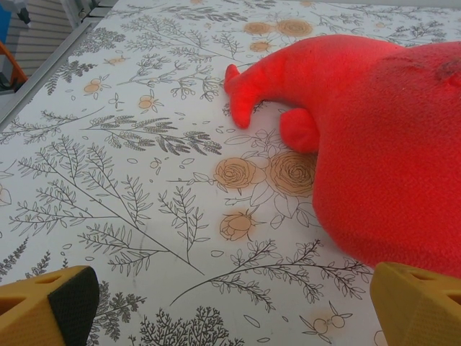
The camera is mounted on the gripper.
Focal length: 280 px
If a person described the peach rose located at x=290, y=171 as being to the left of the soft toy here, did they get it right?

Yes

Scanning the image left to right, which of the soft toy or the peach rose located at x=290, y=171 would the arm reach last?

The soft toy

If a grayscale depth render shows close things white and distant things black, which would be whiter, the peach rose located at x=290, y=171 or the soft toy?

The soft toy

If y increases upward from the bottom of the image, is the y of the peach rose located at x=290, y=171 minus the y of the soft toy positive or negative?

Negative

If the peach rose located at x=290, y=171 and the soft toy were towed in a line straight toward the camera, would the soft toy be in front?

Yes

